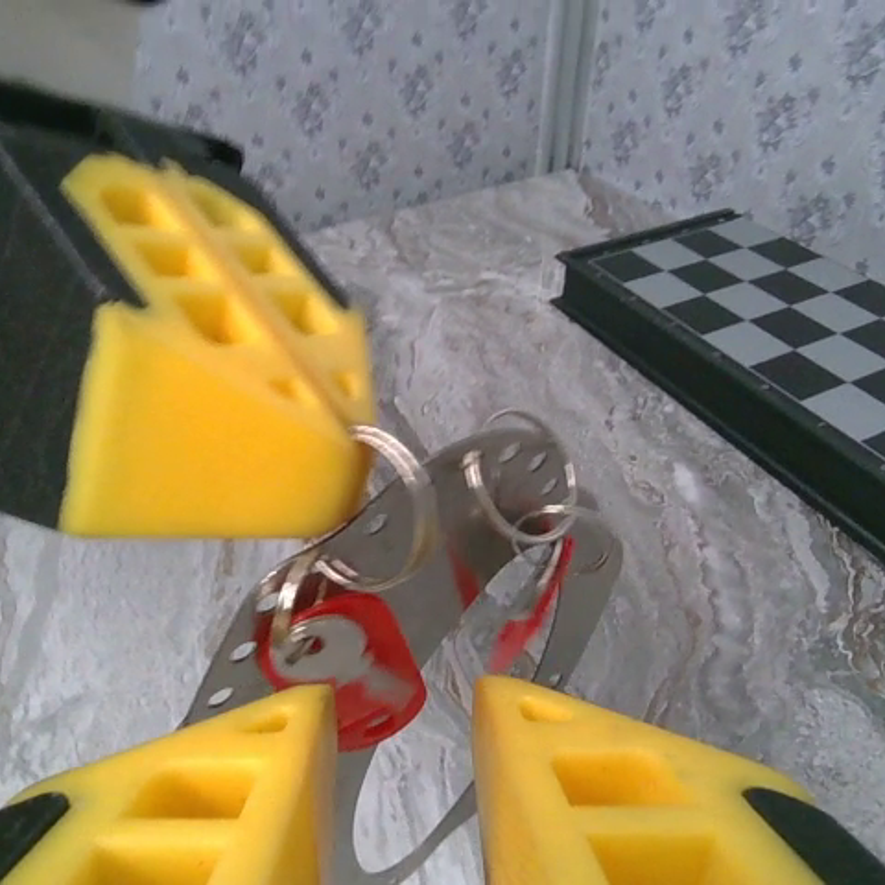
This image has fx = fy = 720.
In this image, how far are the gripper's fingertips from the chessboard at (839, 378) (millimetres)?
433 millimetres
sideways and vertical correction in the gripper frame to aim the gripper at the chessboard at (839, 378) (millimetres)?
right 265 millimetres, then down 76 millimetres
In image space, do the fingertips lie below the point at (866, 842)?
no
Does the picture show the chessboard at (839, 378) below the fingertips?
no
